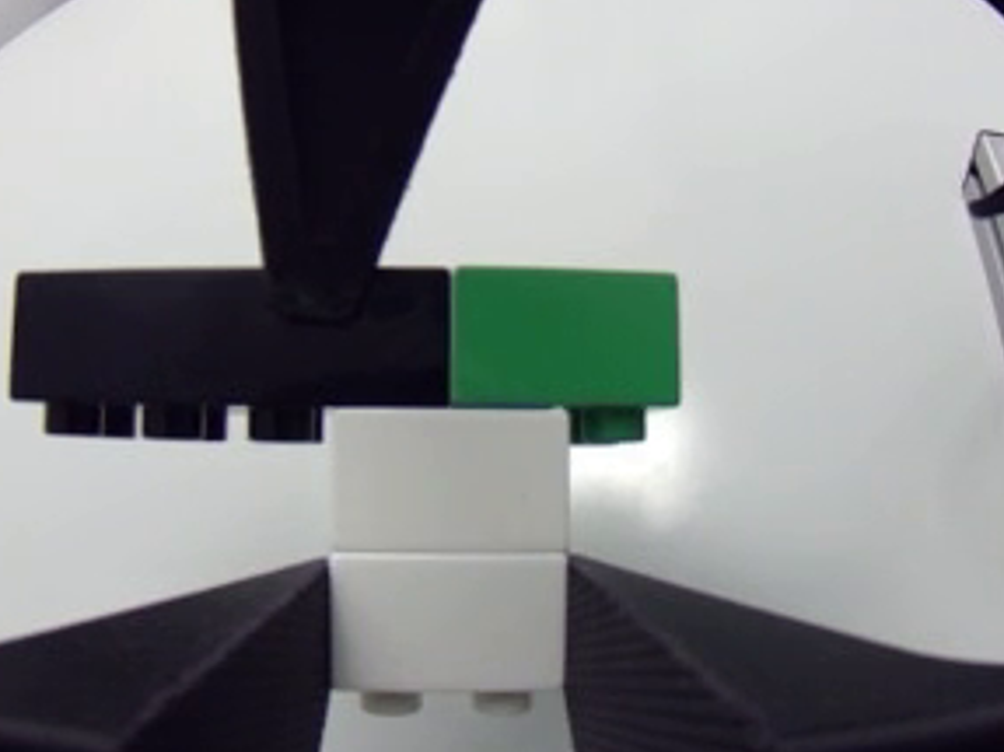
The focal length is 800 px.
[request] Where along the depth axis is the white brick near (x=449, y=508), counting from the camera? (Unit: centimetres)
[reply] Depth: 10.4 centimetres.
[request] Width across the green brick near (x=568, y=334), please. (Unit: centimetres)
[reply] Around 1.9 centimetres across.
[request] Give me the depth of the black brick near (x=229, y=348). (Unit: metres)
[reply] 0.107 metres, roughly.
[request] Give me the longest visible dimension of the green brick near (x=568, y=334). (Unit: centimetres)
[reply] About 3.2 centimetres.
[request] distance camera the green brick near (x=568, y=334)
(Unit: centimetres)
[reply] Approximately 10.8 centimetres.
